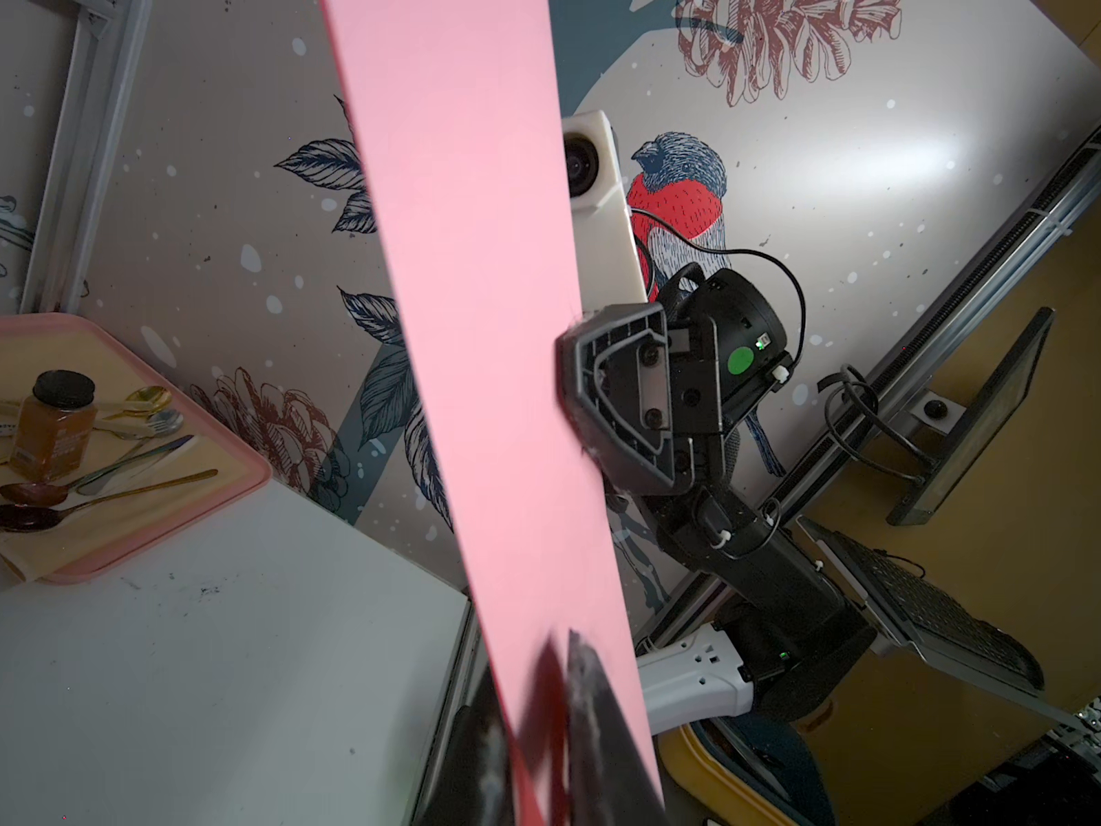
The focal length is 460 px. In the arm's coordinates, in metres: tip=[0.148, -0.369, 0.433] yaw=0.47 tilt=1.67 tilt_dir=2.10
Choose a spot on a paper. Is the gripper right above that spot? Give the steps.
Paper: at (448, 73)
Going straight down, the gripper lands at: (539, 666)
Offset right in the picture ≈ -0.063 m
Offset up in the picture ≈ 0.005 m
Picture right, in the arm's axes = (cos(yaw), sin(yaw)) = (cos(0.47), sin(0.47)) = (0.892, 0.453)
Picture up, in the arm's axes = (-sin(yaw), cos(yaw)) = (-0.453, 0.892)
Move = offset right × picture right + offset up × picture up = -0.063 × (0.892, 0.453) + 0.005 × (-0.453, 0.892) = (-0.058, -0.024) m
Goal = tip + move = (0.148, -0.369) + (-0.058, -0.024) = (0.090, -0.393) m
Length of the move = √((-0.058)² + (-0.024)²) = 0.063 m
Lined up (within 0.02 m)? 0.063 ≥ 0.02, so no
